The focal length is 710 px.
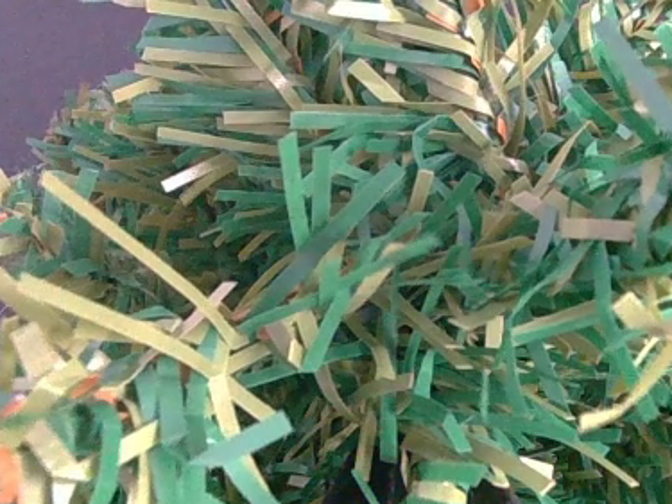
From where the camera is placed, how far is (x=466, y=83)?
104 millimetres

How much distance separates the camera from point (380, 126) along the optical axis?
0.104 m

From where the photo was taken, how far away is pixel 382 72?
0.347 ft

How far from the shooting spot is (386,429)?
8.4 cm

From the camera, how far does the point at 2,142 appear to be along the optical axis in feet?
1.225

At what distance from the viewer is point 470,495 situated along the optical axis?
0.069 metres
